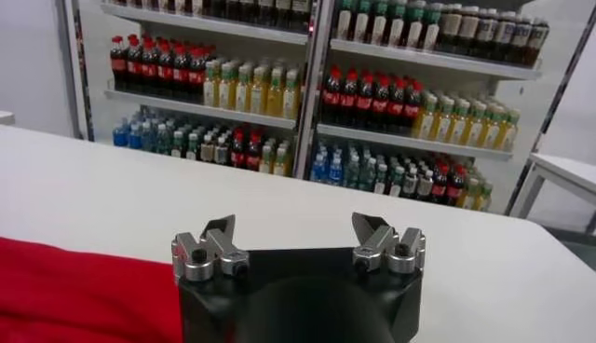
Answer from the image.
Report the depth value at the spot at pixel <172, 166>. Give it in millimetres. Maybe 600 mm.
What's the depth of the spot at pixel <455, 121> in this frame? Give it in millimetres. Around 1337 mm.
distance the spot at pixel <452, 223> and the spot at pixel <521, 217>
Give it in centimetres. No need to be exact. I'd say 95 cm.
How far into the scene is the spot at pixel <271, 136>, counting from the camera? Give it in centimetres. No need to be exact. I'd say 159 cm.
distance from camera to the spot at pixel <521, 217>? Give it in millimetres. It's about 1253 mm away.
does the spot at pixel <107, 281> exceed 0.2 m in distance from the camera Yes.
